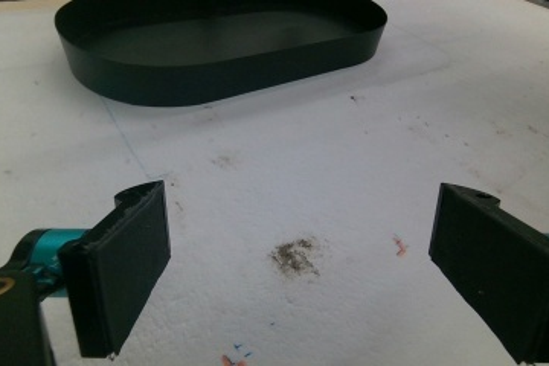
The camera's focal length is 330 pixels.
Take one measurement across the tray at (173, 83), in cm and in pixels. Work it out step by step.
True size ≈ 25.3 cm
Edges: (66, 53), (374, 53)
Size in pixels = 374 - 66 = 308 px
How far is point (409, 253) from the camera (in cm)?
16.7
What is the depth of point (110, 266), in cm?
6.6
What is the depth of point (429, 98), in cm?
27.9
